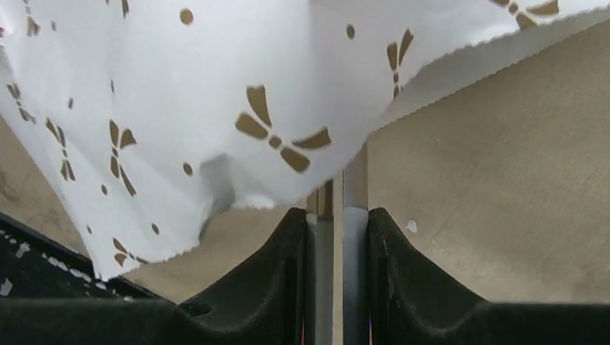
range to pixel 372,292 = 116 mm
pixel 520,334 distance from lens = 35 mm
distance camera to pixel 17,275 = 287 mm
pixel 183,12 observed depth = 78 mm
